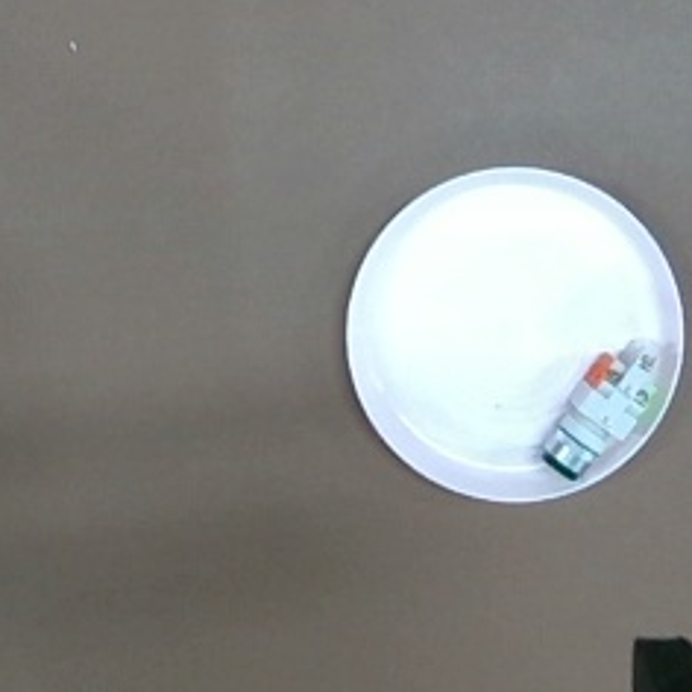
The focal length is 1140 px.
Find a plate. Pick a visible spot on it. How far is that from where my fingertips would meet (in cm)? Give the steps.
Where the fingertips would meet: at (298, 664), depth ≈ 16.4 cm
Plate: at (505, 277), depth ≈ 63.6 cm
Ahead = object depth - fingertip depth = 63.6 - 16.4 = 47.2 cm
Right of the fingertips ≈ 8.5 cm
Down from the fingertips ≈ -4.5 cm
Distance = sqrt(ahead^2 + right^2 + down^2) = sqrt(47.2^2 + 8.5^2 + (-4.5)^2) = 48.2 cm
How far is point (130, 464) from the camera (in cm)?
65.3
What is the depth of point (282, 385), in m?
0.648
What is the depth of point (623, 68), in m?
0.634
